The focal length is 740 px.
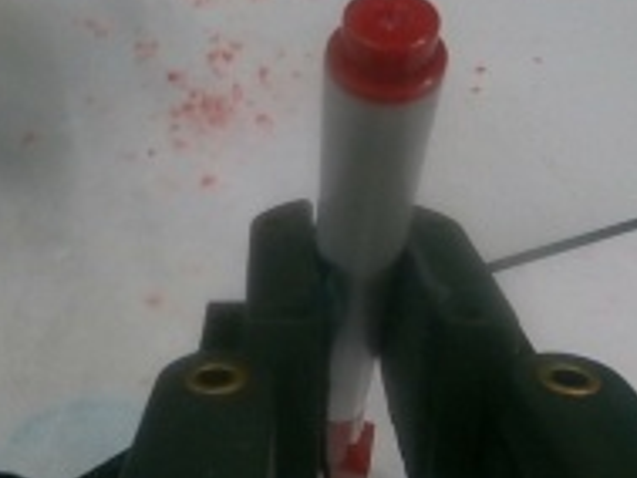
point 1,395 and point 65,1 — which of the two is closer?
point 1,395

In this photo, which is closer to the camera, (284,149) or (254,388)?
(254,388)

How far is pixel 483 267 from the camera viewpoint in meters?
0.089

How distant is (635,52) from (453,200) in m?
0.114

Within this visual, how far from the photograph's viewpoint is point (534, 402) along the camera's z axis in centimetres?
6.9

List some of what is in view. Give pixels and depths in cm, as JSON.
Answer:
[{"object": "marker", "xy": [372, 159], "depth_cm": 7.8}]

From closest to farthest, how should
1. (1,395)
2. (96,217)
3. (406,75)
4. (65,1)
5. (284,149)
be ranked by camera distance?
(406,75)
(1,395)
(96,217)
(284,149)
(65,1)

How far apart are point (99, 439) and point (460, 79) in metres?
0.171

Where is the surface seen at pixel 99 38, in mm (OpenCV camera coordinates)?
(-78, -71, 256)

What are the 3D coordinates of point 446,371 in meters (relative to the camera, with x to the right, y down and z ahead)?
(0.013, 0.014, 0.077)

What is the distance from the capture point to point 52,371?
6.77 inches

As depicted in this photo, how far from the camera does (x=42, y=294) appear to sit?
18.6cm

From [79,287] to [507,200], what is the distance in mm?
126

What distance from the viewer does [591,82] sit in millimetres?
264

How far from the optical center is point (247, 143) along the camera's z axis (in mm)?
228

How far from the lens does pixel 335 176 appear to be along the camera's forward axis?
0.082 meters

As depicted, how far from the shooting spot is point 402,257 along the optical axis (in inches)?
3.66

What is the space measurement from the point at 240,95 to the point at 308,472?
0.591 feet
